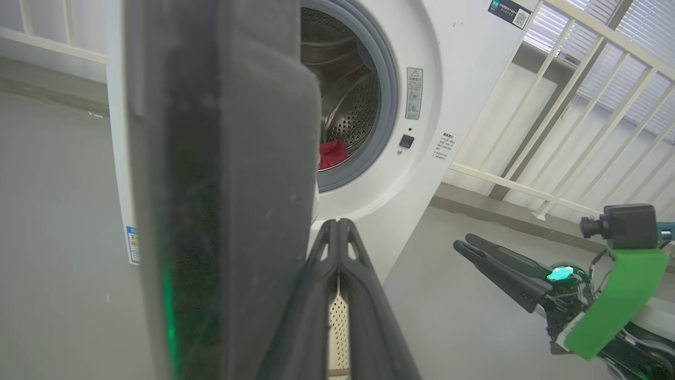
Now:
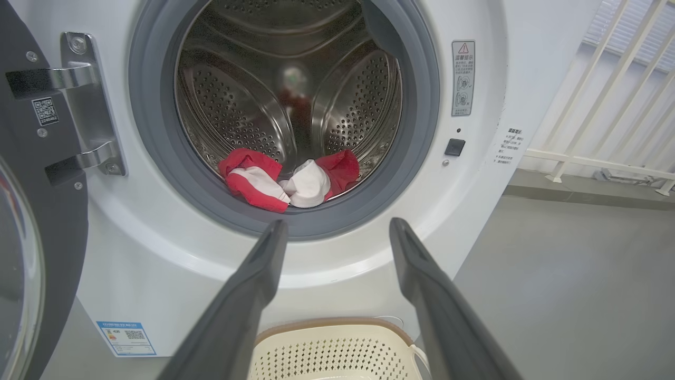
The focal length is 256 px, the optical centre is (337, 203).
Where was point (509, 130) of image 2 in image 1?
[444, 134]
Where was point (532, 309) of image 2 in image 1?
[482, 313]
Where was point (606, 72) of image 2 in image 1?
[595, 125]
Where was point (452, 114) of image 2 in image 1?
[406, 116]
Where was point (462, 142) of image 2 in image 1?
[411, 138]
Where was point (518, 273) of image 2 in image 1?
[479, 284]
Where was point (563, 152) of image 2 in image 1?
[549, 193]
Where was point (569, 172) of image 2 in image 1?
[553, 213]
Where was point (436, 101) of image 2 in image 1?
[394, 105]
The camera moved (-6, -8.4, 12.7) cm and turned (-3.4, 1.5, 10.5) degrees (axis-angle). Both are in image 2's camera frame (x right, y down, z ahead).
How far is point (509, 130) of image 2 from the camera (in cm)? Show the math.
Same point in image 1: (444, 134)
Lens distortion: small
Without the rotation = (444, 134) rotated by (3.4, -1.5, -10.5) degrees = (422, 100)
Shift in x = 422 - 509 = -87 px
Pixels from centre = 422 - 337 = 85 px
Depth = (focal length × move right - pixels from centre × move ahead) / shift = (256 × (-6) - 85 × 12.7) / (-87) = (-1536 - 1079.5) / (-87) = -2615.5 / (-87) = 30.1 cm
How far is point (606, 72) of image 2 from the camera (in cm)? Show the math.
Same point in image 1: (595, 125)
Lens distortion: too large to triangulate
Depth ≈ 104.0 cm
